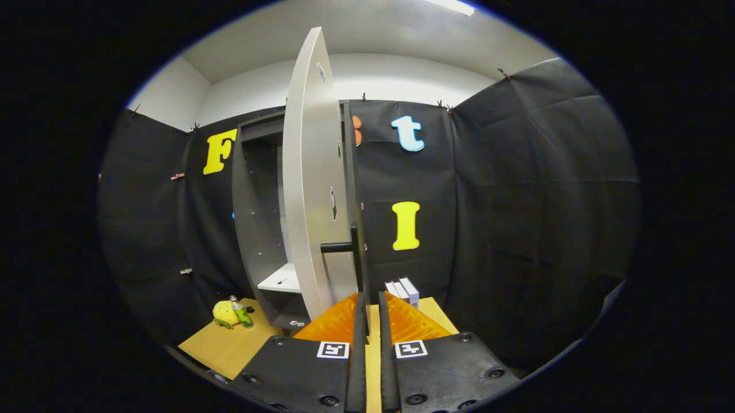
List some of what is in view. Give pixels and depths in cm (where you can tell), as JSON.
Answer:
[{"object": "small green bottle", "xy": [241, 311], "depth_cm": 52.9}, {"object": "tall pale grey cabinet door", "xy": [313, 190]}, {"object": "tan wooden worktop", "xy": [229, 345]}, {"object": "dark grey shoe cabinet", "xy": [258, 218], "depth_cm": 56.3}, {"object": "white shelf", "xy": [281, 279], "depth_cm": 54.1}]

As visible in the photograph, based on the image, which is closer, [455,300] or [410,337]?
[410,337]

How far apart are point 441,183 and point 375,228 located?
19.71 inches

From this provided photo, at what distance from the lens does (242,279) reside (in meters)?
0.780

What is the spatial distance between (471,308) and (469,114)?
137.7 centimetres

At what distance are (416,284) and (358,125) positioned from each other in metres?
1.157

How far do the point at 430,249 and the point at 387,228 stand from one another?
0.323m

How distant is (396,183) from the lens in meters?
1.019

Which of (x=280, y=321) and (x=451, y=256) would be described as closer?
(x=280, y=321)

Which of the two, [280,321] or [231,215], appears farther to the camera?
[231,215]

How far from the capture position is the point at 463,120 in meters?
0.932

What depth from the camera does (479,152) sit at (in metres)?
0.865

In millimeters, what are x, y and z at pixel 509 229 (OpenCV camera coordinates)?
(655, 87, 727)

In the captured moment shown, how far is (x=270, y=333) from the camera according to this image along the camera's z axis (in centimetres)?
53.9

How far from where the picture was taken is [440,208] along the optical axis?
108.3 cm

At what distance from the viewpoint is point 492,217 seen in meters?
0.840

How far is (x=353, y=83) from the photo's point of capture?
92.1 centimetres

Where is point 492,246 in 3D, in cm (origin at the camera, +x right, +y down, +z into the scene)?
(63.3, 19.6, 83.5)
